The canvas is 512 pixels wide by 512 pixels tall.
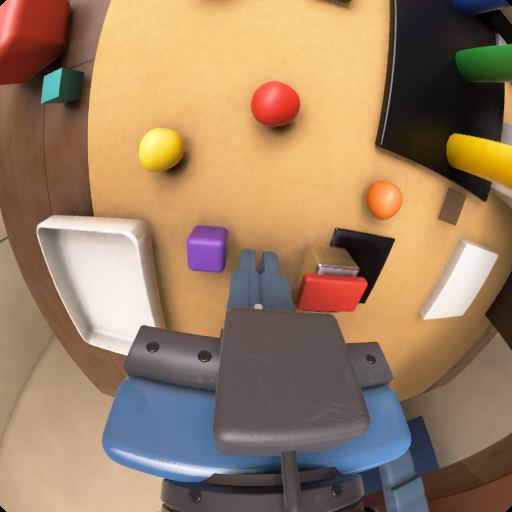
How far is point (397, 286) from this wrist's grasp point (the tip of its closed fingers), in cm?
13.7

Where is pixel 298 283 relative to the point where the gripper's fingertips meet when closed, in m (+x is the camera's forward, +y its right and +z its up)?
(0.000, 0.031, -0.013)

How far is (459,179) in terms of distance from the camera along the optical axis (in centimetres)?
11.1

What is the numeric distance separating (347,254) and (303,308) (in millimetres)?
48

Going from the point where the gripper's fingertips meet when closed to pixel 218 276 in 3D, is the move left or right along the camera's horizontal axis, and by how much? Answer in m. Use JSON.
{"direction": "left", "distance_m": 0.029}

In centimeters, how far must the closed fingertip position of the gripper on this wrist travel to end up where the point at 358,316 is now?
11.9

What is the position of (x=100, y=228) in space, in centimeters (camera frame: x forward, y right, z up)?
(11.4, -10.1, 1.8)

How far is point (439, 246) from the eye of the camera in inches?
5.98

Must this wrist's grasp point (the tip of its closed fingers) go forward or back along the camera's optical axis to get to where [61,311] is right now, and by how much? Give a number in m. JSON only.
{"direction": "forward", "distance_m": 0.051}

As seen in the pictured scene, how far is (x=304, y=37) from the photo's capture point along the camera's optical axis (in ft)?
0.26

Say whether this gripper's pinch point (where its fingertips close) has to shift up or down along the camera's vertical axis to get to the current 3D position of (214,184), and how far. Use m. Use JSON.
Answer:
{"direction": "up", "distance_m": 0.052}

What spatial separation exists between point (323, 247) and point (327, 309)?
4.2 centimetres

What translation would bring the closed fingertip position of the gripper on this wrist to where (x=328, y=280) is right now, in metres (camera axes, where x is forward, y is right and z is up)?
(-0.036, 0.043, -0.007)

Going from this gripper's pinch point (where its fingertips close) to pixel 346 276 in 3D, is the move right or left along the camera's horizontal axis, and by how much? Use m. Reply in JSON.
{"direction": "right", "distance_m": 0.057}

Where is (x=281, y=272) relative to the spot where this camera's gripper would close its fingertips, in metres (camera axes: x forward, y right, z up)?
(0.003, 0.019, -0.005)

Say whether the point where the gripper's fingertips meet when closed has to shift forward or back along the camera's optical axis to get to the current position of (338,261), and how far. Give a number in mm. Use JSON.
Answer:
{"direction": "back", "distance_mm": 29}

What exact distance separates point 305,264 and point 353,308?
46 millimetres

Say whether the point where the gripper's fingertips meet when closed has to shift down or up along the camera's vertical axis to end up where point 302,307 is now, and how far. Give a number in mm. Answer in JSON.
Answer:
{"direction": "down", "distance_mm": 25}

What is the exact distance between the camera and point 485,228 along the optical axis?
0.14 m

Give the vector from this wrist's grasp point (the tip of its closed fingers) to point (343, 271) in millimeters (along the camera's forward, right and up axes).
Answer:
(-33, 54, -2)
